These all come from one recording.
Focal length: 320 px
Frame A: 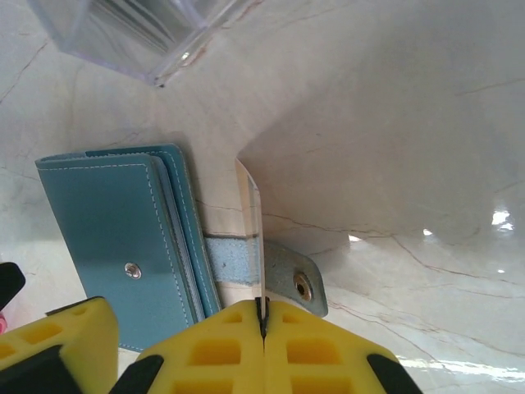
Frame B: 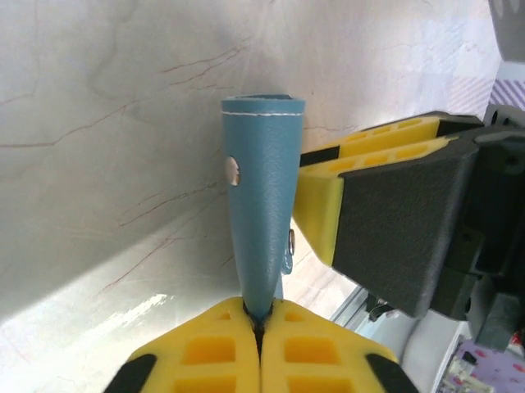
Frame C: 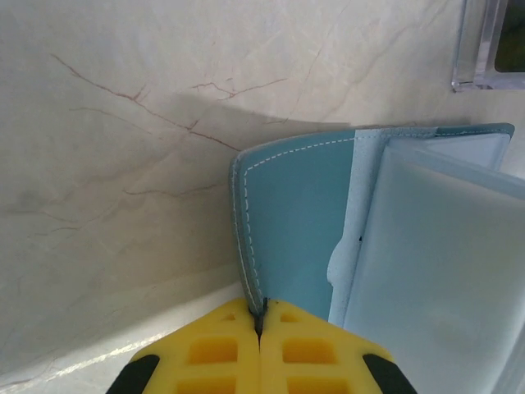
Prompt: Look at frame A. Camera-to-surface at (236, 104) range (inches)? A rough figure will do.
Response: 4 in

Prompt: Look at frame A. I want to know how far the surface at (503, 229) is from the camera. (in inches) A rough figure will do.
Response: 4 in

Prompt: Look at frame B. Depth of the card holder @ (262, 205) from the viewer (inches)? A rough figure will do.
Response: 3 in

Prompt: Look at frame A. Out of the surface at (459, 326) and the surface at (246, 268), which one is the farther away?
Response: the surface at (246, 268)

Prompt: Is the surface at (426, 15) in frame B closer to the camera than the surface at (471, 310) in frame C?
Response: no

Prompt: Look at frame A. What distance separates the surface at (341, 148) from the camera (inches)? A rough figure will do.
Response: 4 in

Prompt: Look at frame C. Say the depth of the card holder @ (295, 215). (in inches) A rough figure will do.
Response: 4 in

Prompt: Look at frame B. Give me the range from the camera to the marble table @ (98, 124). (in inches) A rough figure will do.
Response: 3 in

